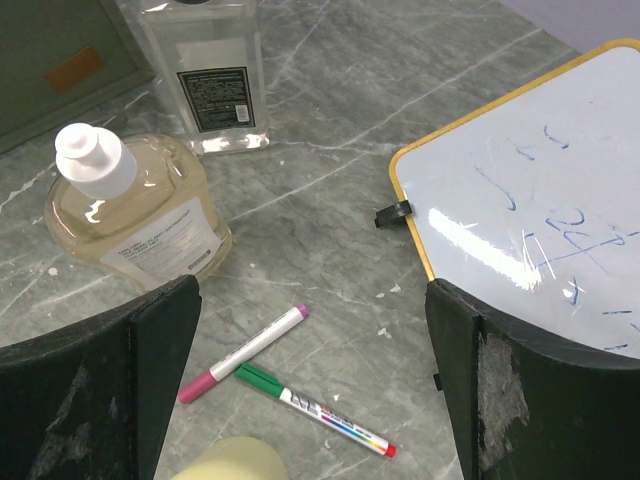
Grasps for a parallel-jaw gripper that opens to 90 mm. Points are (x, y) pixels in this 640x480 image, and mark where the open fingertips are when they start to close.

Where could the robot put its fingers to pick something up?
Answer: [[27, 209], [165, 128]]

